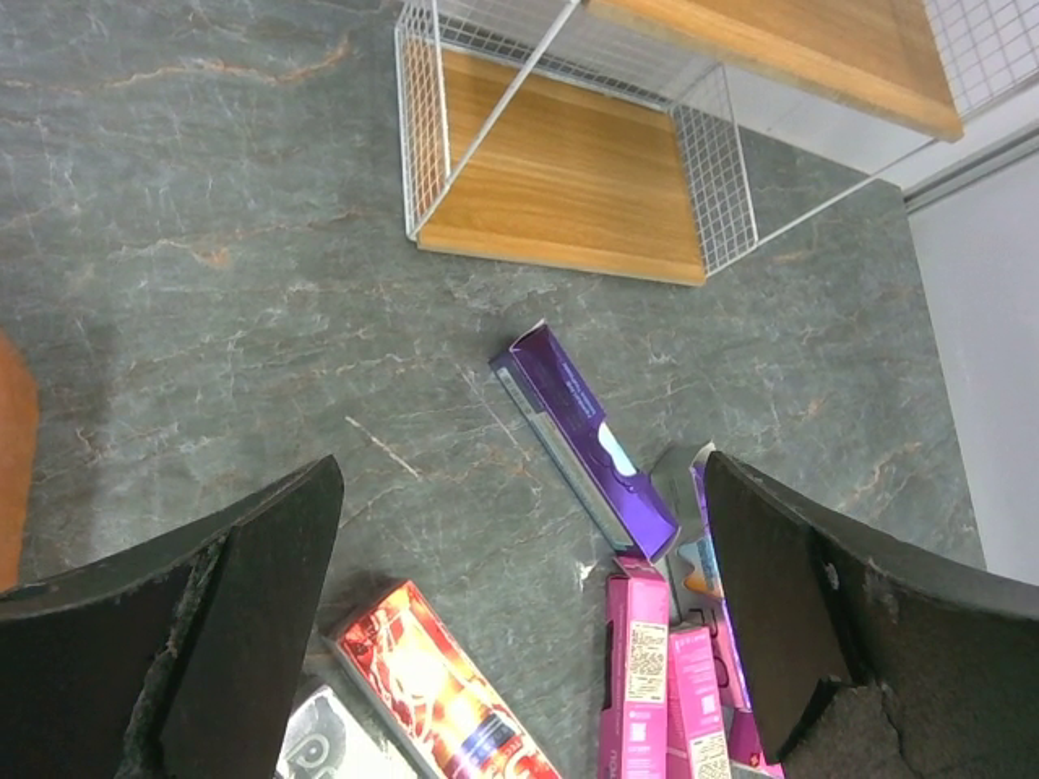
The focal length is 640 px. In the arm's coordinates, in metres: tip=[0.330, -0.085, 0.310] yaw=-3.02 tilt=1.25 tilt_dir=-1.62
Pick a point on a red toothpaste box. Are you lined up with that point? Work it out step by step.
Red toothpaste box: pixel (698, 753)
Spot straight below the gripper: (307, 557)
Offset right in the image ≈ 0.285 m
Offset up in the image ≈ -0.134 m
Image right, in the arm's axes = (cos(yaw), sin(yaw)) = (cos(-3.02), sin(-3.02)) = (-0.993, -0.121)
Image up, in the arm's axes = (-sin(yaw), cos(yaw)) = (0.121, -0.993)
Move = offset right × image right + offset up × image up = 0.285 × (-0.993, -0.121) + (-0.134) × (0.121, -0.993) = (-0.299, 0.099) m
Target = tip + move = (0.330, -0.085) + (-0.299, 0.099) = (0.031, 0.014) m
Distance to move = √((-0.299)² + 0.099²) = 0.315 m
Lined up (within 0.02 m)? 0.315 ≥ 0.02, so no
